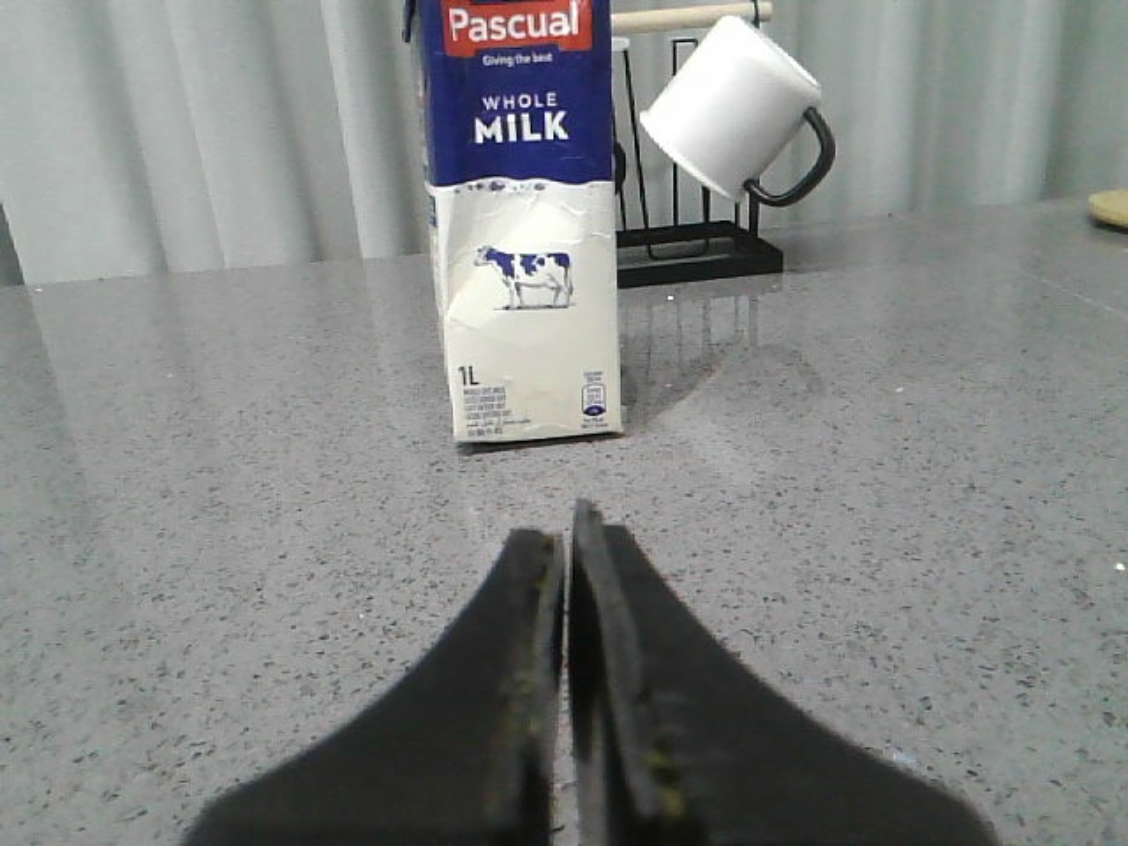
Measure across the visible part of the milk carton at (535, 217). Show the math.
True size ~ 7.2 cm
Opposite edges: (431, 224), (613, 212)
Size in pixels = sqrt((613 - 431)**2 + (224 - 212)**2) = 182 px
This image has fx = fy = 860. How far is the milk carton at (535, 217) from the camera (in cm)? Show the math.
Depth = focal length * true size / size in pixels = 860 * 7.2 / 182 = 34.0 cm
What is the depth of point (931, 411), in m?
0.378
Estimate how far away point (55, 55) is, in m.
0.685
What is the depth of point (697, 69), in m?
0.551
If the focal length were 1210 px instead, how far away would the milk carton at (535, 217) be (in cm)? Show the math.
Depth = focal length * true size / size in pixels = 1210 * 7.2 / 182 = 47.9 cm
